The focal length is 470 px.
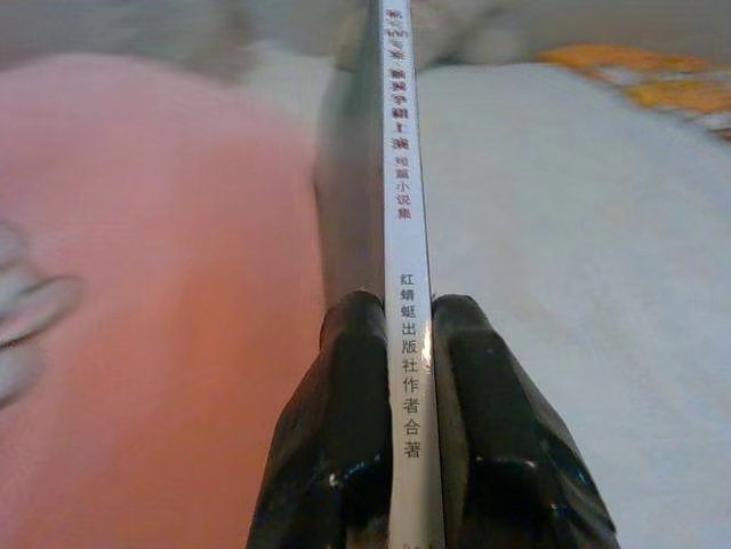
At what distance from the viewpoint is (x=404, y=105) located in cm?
10.6

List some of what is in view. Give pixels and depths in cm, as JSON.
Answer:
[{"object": "thin book", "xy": [393, 172], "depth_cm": 9.9}]

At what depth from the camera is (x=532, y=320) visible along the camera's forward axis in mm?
352

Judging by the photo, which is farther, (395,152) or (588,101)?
(588,101)

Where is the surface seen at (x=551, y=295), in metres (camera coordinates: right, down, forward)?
(0.147, 0.014, 0.379)

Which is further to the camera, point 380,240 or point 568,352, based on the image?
point 568,352

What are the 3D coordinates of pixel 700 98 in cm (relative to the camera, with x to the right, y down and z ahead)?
(63.3, -34.5, 88.4)

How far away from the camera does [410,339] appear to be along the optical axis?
0.084 metres

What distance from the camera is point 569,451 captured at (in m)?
0.063

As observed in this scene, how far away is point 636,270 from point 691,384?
0.134m

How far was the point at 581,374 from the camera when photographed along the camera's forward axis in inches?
12.24

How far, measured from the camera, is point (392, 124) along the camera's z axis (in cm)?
10.3

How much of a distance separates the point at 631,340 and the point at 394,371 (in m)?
0.323

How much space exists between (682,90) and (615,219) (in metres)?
0.642

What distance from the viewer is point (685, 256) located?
1.443 feet

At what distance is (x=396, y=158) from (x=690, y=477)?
0.269 meters

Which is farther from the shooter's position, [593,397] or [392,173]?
[593,397]

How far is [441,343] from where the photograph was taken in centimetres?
8.1
